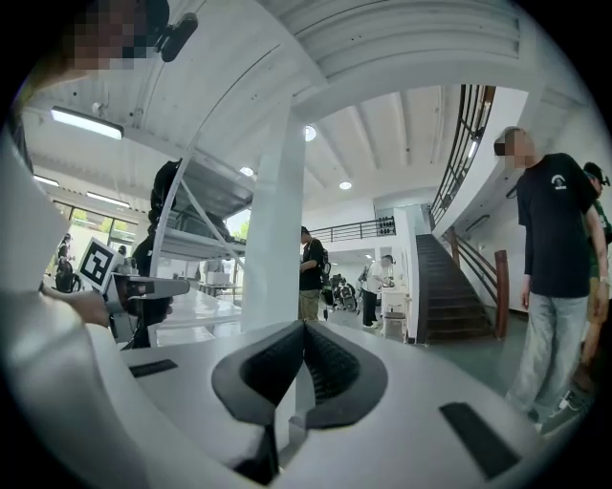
Question: Guess how far pixel (273, 264) is from the lens. Answer in centimeters.
Answer: 70.2

Question: depth of pixel (272, 121)
Answer in centimeters.
Answer: 101.5

Question: Tell me the distance from the viewpoint to pixel (280, 288). Answer in centimeters.
Answer: 72.6

